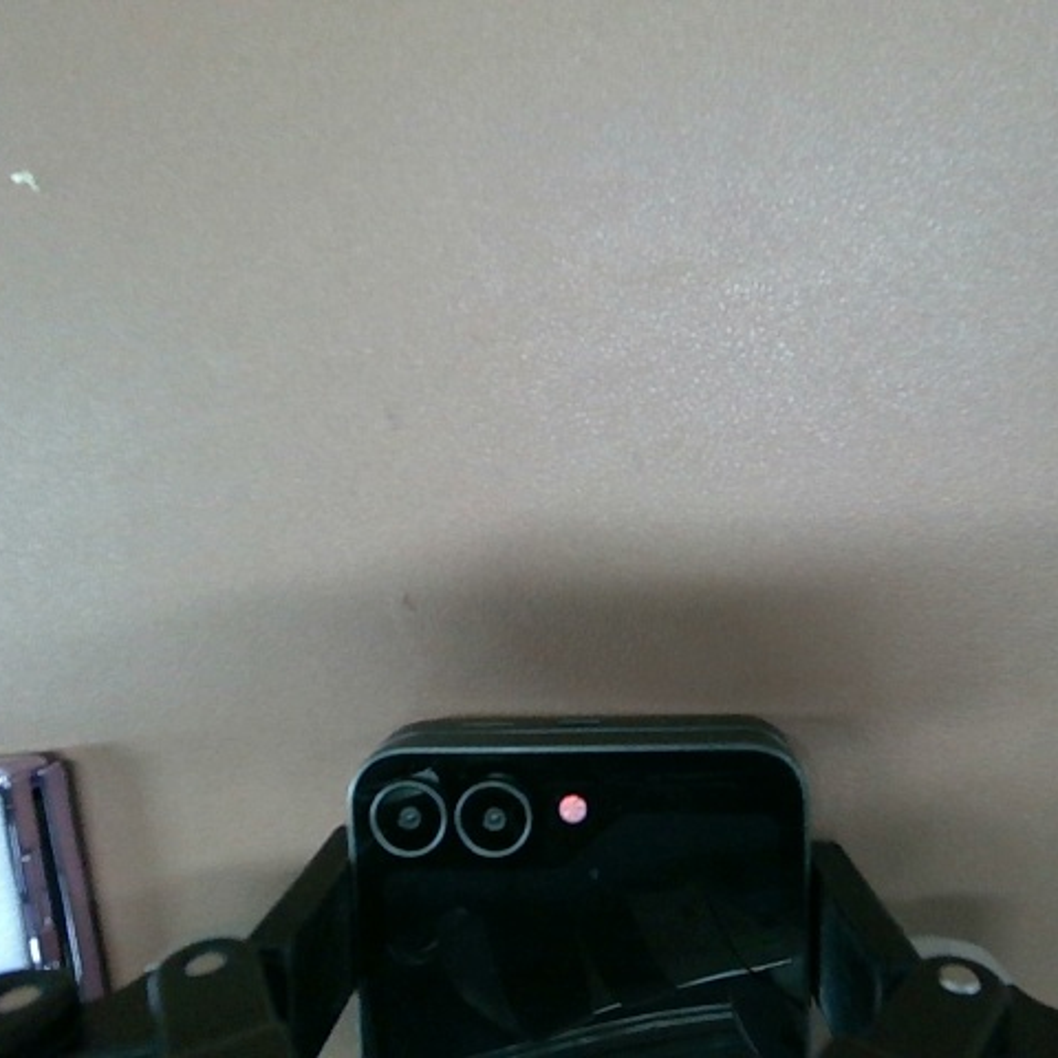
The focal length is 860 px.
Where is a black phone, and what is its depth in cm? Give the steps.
Position in the image: (583, 882)
Opposite edges: (355, 887), (805, 887)
Span in the image = 805 − 355 = 450 px
Real span ≈ 7.0 cm
Distance = focal length × real span / span in the image = 860 × 7.0 / 450 = 13.4 cm
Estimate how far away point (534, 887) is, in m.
0.131
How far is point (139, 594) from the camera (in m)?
0.151
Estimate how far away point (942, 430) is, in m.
0.137
